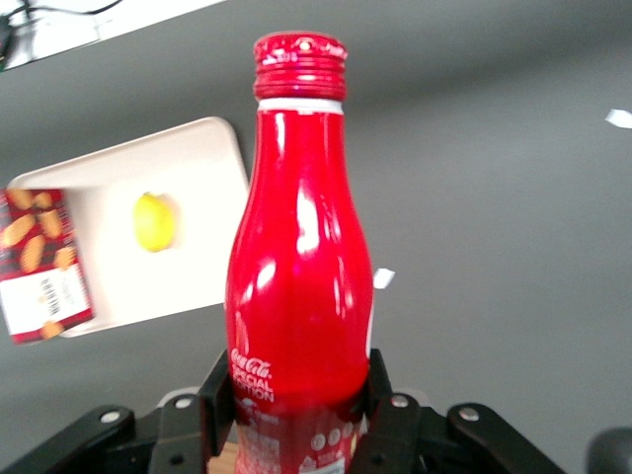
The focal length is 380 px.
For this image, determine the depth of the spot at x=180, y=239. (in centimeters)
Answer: 57.0
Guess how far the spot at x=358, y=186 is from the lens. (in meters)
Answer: 0.538
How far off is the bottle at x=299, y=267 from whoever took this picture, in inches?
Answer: 4.2
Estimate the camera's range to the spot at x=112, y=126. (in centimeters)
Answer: 56.2
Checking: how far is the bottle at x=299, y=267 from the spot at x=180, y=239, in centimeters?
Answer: 50.6
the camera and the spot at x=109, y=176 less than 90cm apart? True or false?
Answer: true
